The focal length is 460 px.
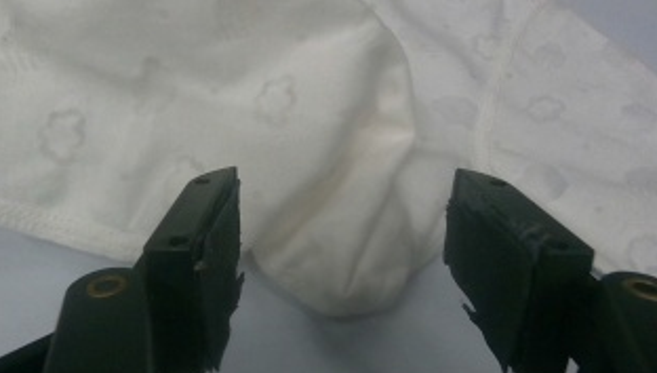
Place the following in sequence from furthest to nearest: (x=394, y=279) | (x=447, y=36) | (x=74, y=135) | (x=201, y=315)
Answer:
(x=447, y=36), (x=394, y=279), (x=74, y=135), (x=201, y=315)

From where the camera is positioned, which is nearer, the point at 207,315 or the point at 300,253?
the point at 207,315

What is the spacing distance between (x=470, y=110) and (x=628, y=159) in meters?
0.062

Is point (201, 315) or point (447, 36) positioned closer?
point (201, 315)

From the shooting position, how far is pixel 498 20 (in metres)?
0.209

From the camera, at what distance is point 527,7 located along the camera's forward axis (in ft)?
0.703

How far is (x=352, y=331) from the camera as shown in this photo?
5.38 inches

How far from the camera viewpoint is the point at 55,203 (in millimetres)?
114

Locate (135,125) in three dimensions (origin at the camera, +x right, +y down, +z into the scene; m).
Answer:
(-0.050, -0.016, 0.114)

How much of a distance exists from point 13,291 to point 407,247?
11.8 cm

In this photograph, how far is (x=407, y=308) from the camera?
14.2cm

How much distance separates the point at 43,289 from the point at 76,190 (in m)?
0.037

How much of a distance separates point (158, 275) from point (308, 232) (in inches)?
2.33

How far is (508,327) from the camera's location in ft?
0.255

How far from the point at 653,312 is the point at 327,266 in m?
0.081

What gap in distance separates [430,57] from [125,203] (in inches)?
5.37

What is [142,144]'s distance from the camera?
0.114 meters

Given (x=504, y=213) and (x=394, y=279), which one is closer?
(x=504, y=213)

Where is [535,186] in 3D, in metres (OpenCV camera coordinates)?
(0.074, 0.000, 0.169)

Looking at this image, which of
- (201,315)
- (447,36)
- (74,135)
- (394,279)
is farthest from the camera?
(447,36)

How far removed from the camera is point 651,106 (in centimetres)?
19.6

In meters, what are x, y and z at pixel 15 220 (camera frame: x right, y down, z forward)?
(-0.082, 0.009, 0.114)

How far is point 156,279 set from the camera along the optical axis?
0.068 metres
